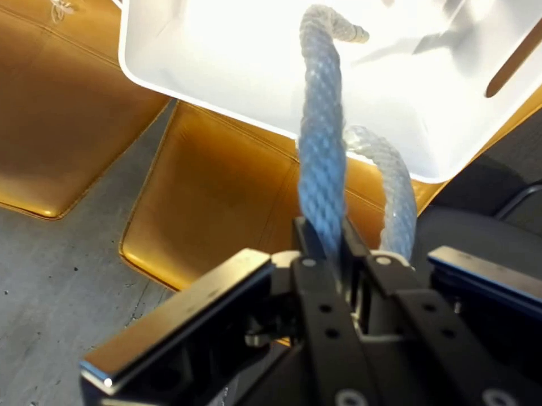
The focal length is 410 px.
In this picture, how far from the camera is pixel [375, 206], in cm? 66 centimetres
How far away does pixel [247, 164] sit from the point where this was shot, in cm? 62 centimetres
Find which of pixel [154, 195] and pixel [527, 36] lies farther from the camera. pixel [154, 195]
Which one is more in the foreground, pixel [191, 97] or pixel [205, 193]? pixel [191, 97]
Is pixel [21, 122] more than 30 centimetres from where the picture was taken? yes
What is the distance between pixel [21, 122] and pixel [247, 164], measured point to point, in cm? 30 centimetres
Give an estimate of the distance between pixel [154, 195] and pixel [205, 193]. In cm, please. 7 centimetres
